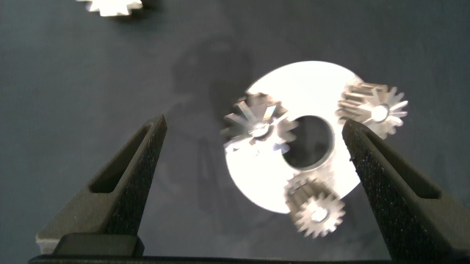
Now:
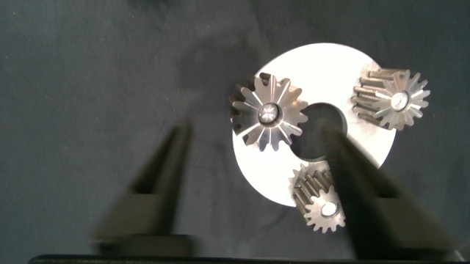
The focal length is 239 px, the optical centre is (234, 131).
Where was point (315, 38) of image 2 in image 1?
[298, 56]
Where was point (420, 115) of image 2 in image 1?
[400, 124]
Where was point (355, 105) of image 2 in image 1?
[341, 117]
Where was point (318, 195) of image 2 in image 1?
[308, 202]
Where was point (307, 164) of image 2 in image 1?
[299, 173]
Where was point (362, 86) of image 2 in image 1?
[346, 101]
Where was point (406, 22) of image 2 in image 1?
[383, 39]
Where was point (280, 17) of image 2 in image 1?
[268, 39]
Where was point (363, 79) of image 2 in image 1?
[346, 94]
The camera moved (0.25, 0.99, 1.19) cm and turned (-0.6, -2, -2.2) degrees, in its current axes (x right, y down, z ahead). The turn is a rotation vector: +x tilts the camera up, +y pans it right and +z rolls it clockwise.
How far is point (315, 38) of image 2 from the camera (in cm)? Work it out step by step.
Match in image 1: (298, 56)
Lens distortion: small
Corrected for the turn = (298, 56) rotated by (0.6, 2, 2.2) degrees = (310, 55)
Disparity in y = 55 - 38 = 17 px
Pixels from centre = 55 - 131 = -76 px
Depth = (focal length * move down - pixels from centre * move ahead) / disparity = (239 * 0.99 - (-76) * 1.19) / 17 = (236.61 - (-90.44)) / 17 = 327.05 / 17 = 19.2 cm
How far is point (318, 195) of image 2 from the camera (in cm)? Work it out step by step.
Match in image 1: (308, 202)
Lens distortion: small
Corrected for the turn = (308, 202) rotated by (0.6, 2, 2.2) degrees = (314, 203)
Disparity in y = 203 - 195 = 8 px, too small to triangulate
Estimated depth ~ 18.2 cm
